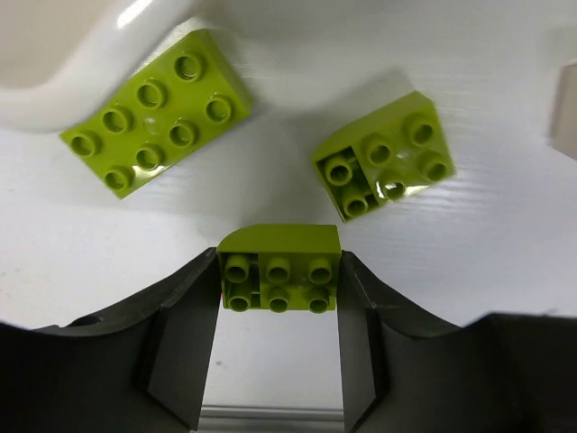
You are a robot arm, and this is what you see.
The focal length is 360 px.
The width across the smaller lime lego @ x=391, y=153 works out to five centimetres.
